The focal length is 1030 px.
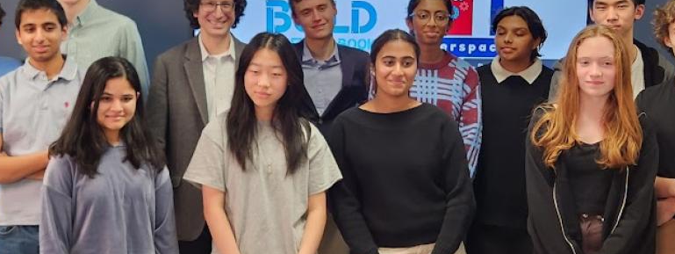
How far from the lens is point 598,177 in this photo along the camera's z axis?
274 centimetres

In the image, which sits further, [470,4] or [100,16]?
[470,4]

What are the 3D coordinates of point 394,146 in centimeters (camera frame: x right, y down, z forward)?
(16, 6, 296)

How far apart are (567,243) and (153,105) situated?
4.51 ft

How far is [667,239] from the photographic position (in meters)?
2.94

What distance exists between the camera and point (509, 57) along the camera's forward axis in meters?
3.42

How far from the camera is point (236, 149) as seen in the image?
291 centimetres

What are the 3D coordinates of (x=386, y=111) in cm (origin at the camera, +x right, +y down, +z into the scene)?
(14, -5, 301)

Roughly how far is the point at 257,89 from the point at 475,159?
0.83 metres

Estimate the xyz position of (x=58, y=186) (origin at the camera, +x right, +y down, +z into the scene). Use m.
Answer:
(-0.75, 0.16, 2.80)

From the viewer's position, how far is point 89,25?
11.2 feet

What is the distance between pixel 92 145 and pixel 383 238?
2.81 feet

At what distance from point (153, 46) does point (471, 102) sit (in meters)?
1.62

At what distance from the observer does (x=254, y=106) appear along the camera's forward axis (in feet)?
9.78

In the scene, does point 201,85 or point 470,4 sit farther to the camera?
point 470,4

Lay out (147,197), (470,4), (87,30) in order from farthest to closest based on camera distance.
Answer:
(470,4) → (87,30) → (147,197)

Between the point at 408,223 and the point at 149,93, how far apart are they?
0.96 meters

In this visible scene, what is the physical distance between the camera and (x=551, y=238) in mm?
2745

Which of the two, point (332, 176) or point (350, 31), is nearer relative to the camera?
point (332, 176)

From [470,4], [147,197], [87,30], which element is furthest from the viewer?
[470,4]

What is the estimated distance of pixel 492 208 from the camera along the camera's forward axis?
3416mm

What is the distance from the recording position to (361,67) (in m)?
3.49

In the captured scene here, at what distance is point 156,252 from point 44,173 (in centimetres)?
42
